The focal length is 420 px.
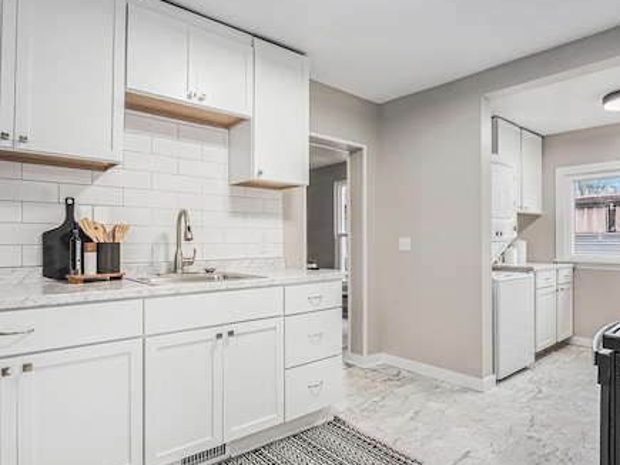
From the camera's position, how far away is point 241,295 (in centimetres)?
214

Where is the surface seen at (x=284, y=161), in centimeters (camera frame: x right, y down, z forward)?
(-18, -46, 279)

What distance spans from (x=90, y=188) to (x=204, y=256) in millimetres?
784

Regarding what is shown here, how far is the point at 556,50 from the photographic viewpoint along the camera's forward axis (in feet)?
9.56

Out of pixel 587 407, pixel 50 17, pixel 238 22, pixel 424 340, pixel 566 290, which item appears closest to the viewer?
pixel 50 17

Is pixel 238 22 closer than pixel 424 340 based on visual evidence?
Yes

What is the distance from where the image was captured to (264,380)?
223cm

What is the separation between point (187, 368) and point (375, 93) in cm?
287

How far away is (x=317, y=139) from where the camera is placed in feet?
11.6

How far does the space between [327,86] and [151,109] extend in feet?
5.30

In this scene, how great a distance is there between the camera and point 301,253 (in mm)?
3366

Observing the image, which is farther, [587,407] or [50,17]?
[587,407]

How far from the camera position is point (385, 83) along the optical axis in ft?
11.6

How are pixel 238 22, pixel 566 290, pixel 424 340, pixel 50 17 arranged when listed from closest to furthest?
pixel 50 17
pixel 238 22
pixel 424 340
pixel 566 290

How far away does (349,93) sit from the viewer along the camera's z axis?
3761 mm

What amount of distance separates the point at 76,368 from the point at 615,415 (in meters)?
1.78

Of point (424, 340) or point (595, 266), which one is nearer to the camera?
point (424, 340)

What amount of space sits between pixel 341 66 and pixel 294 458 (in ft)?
8.74

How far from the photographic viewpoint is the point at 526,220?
521 cm

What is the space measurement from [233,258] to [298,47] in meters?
1.50

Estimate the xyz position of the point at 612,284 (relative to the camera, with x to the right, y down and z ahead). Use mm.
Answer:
(3250, 569, 4593)

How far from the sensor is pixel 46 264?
2.07 m

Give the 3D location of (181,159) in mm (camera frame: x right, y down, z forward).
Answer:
(-811, -458, 2622)
